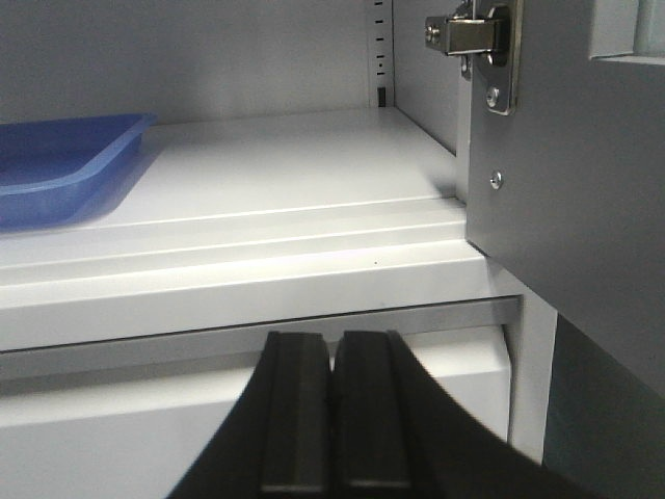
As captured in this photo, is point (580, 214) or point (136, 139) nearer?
point (580, 214)

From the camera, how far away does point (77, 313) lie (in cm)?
24.8

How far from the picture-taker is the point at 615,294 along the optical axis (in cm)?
16.6

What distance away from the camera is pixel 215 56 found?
0.64 m

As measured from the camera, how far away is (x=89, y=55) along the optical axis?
2.032 feet

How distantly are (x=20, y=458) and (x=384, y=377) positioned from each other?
274mm

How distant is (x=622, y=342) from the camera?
0.17 metres

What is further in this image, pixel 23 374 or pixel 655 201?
pixel 23 374

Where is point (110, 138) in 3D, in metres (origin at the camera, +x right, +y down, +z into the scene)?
(-0.225, -0.096, 0.529)

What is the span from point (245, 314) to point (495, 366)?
0.453ft

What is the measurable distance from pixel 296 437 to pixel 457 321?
0.21 m

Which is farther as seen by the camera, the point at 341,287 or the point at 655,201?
the point at 341,287

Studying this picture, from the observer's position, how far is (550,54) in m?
0.19

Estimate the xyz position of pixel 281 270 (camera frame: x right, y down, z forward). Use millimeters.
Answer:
(-26, 19, 259)

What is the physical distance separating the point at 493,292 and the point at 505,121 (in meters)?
0.09

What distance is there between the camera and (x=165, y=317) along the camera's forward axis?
25.4cm

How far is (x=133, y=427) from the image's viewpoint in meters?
0.28

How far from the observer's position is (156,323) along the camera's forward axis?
255 millimetres

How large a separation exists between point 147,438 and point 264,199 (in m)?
0.17

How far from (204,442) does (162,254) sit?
0.11m

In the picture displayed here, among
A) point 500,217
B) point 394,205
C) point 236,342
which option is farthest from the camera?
point 394,205

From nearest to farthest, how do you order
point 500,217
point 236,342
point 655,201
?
point 655,201 → point 500,217 → point 236,342

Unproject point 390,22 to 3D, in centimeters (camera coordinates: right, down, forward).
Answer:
(7.3, -26.3, 64.6)
